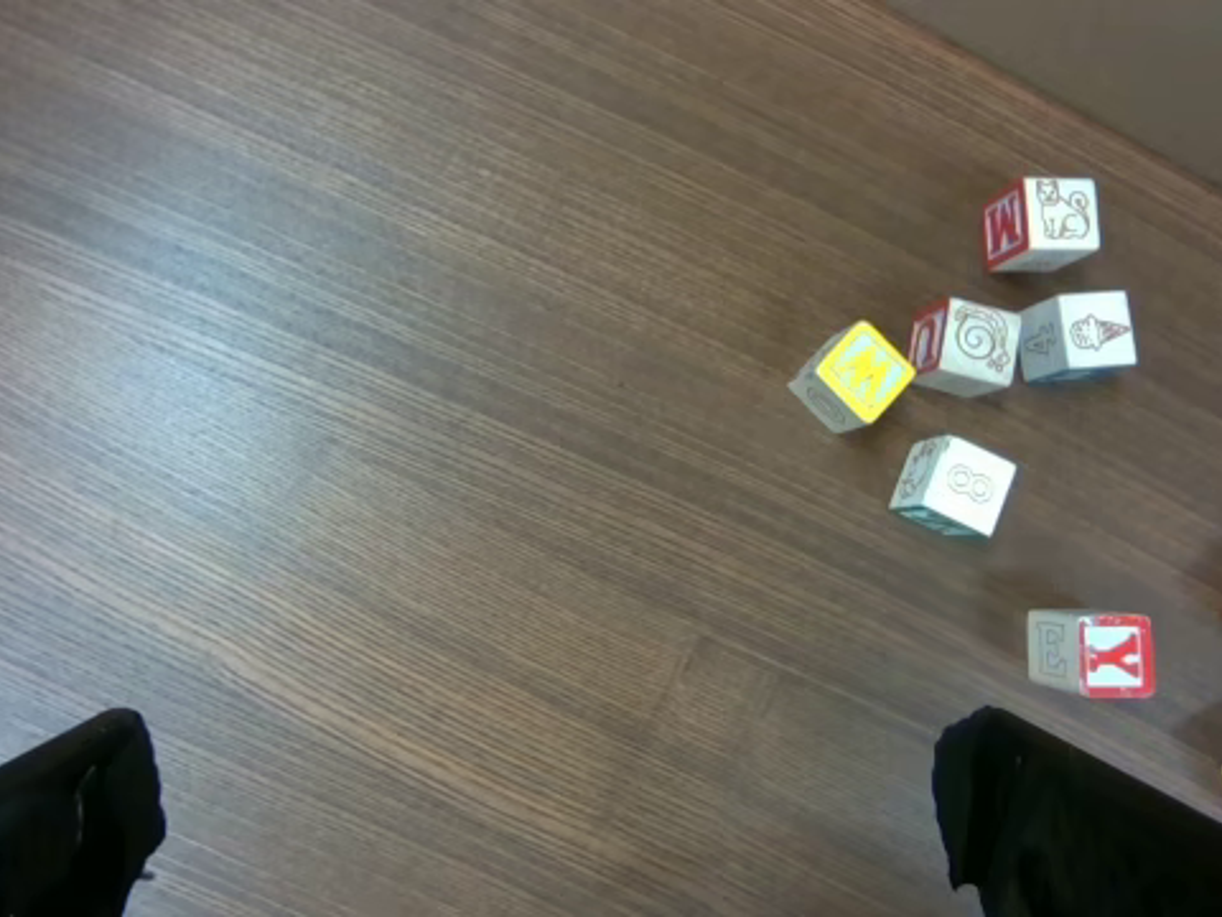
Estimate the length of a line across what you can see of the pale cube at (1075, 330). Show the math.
True span ≈ 3.2 cm
Edges: (1070, 293), (1081, 374)
Apparent span = √((1081 − 1070)² + (374 − 293)²) = 82 px
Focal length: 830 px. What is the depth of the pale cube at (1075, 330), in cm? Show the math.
Depth = focal length × true span / apparent span = 830 × 3.2 / 82 = 32.4 cm
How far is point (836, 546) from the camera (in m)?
0.337
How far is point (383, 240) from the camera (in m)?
0.336
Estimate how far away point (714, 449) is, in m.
0.337
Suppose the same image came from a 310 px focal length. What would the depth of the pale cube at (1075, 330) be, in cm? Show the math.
Depth = focal length × true span / apparent span = 310 × 3.2 / 82 = 12.1 cm
